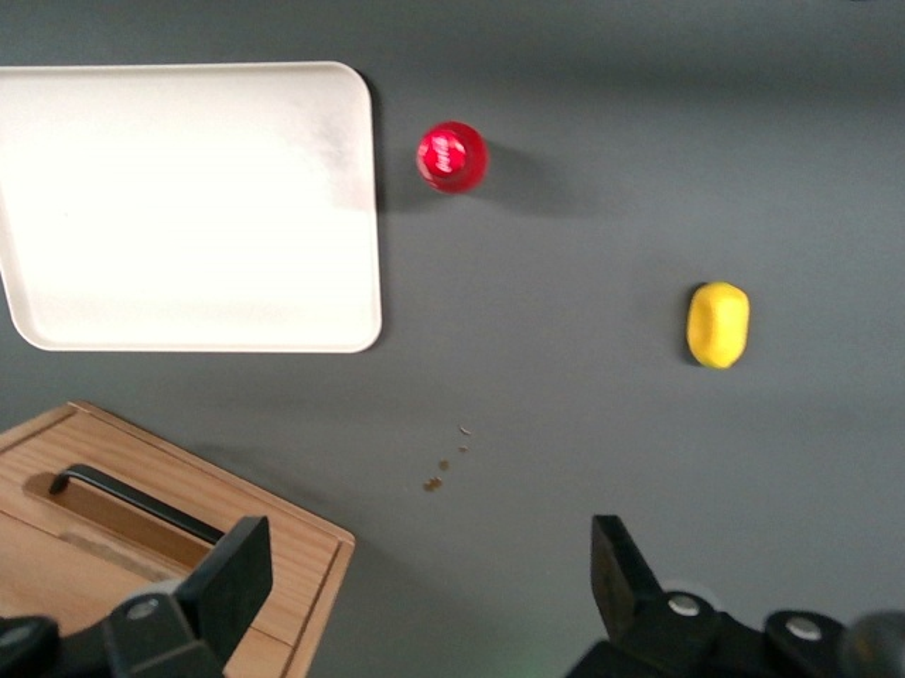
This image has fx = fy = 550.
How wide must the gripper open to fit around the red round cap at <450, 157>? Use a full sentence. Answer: Side to side, the width of the red round cap at <450, 157> is about 53 mm.
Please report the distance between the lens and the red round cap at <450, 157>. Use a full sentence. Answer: From the lens, the red round cap at <450, 157> is about 386 mm away.
